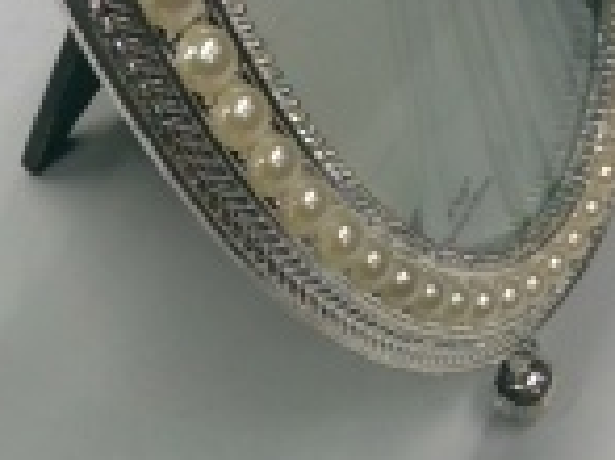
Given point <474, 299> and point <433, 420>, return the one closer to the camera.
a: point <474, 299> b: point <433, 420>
a
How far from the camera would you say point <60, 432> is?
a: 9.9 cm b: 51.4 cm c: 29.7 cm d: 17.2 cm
d
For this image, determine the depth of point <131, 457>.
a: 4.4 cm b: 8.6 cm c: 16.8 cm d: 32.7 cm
c
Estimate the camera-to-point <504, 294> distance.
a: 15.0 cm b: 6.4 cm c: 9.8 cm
a
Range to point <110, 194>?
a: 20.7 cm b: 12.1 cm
a
